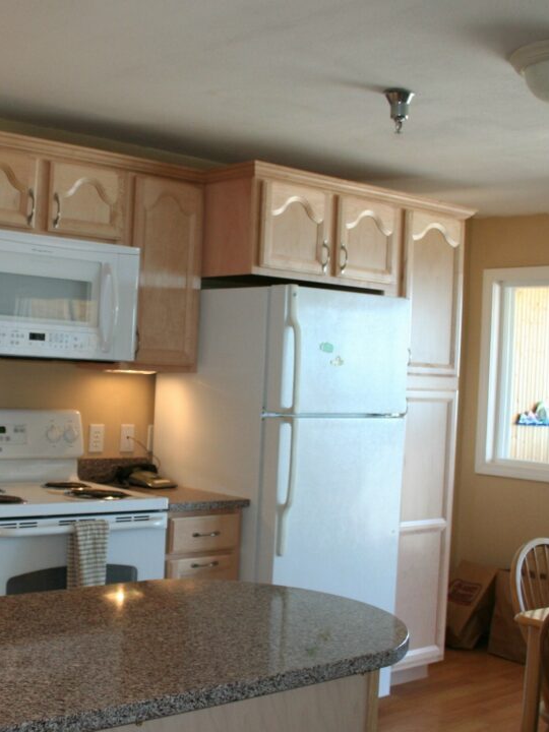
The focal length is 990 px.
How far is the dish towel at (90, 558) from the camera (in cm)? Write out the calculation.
Edges: (89, 519), (85, 587)
Actual span ≈ 22.3 cm
Span in pixels = √((89 - 85)² + (587 - 519)²) = 68 px
Depth = focal length × actual span / span in pixels = 990 × 22.3 / 68 = 324.7 cm
